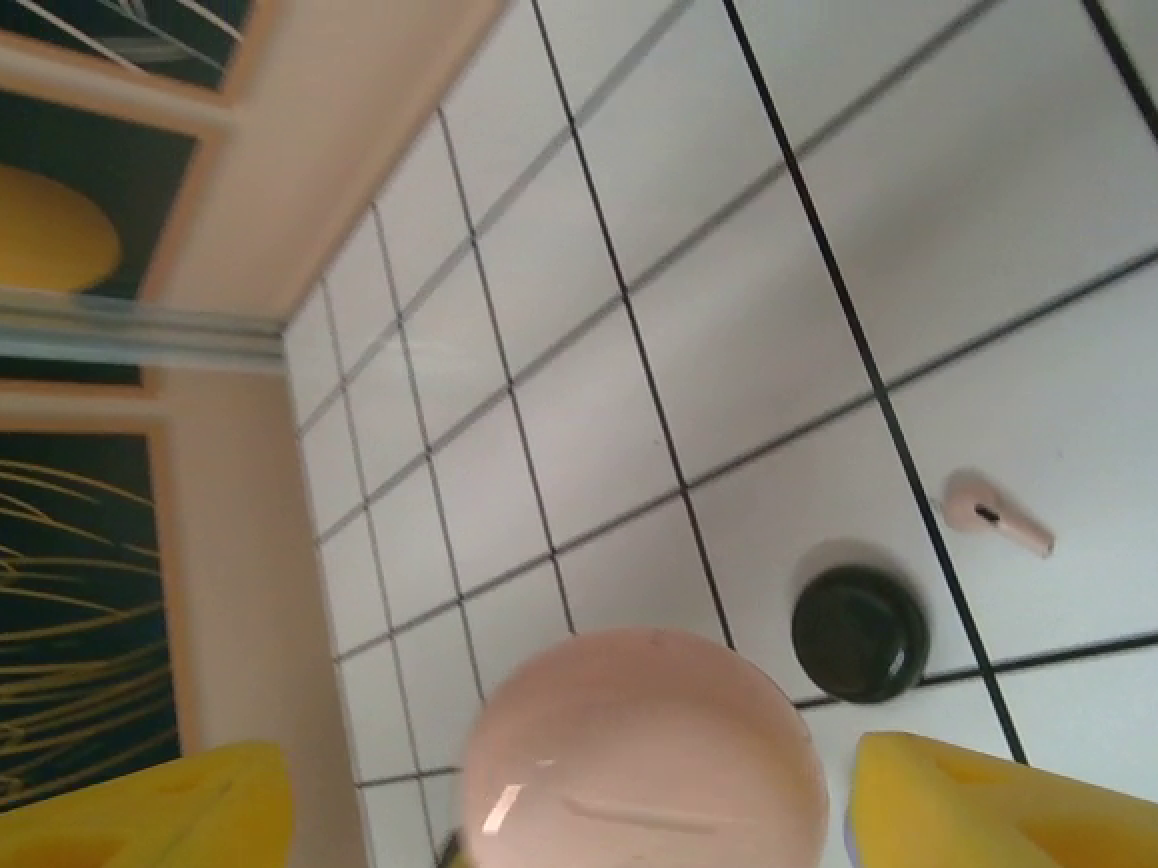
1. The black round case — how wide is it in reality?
Something like 47 mm.
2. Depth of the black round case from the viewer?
Roughly 272 mm from the viewpoint.
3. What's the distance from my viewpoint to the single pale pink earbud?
Somewhere near 243 mm.
